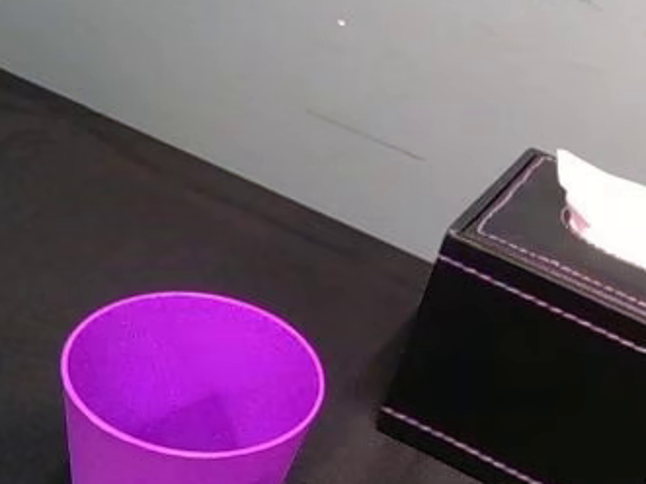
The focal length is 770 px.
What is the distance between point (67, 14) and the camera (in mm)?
831

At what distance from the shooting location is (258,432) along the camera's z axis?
0.234 meters

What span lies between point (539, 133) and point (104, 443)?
1.759 ft

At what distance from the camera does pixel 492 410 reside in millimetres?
283

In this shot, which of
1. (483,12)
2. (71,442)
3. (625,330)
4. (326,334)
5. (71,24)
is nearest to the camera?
(71,442)

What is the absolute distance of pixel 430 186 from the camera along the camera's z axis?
705 mm

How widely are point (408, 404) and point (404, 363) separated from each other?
0.061 feet

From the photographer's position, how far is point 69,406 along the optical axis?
18.5 cm

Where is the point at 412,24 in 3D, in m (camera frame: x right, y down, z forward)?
(0.078, -0.186, 0.661)

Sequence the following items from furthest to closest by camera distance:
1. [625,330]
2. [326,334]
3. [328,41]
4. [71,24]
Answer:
[71,24]
[328,41]
[326,334]
[625,330]

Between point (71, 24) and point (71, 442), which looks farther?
point (71, 24)

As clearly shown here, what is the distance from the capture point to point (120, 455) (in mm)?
175

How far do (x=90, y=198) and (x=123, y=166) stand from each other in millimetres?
43

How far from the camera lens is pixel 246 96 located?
764 millimetres

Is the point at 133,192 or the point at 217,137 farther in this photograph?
the point at 217,137

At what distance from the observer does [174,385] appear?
0.236 metres

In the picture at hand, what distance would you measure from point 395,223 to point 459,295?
18.37 inches

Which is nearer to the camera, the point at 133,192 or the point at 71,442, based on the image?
the point at 71,442

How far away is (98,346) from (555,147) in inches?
20.03

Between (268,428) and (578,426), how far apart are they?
4.55 inches

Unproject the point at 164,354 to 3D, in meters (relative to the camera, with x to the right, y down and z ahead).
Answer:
(-0.045, 0.033, 0.230)

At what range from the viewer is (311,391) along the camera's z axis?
207 mm

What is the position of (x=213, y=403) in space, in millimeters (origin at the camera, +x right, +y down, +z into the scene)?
(-32, 49, 240)
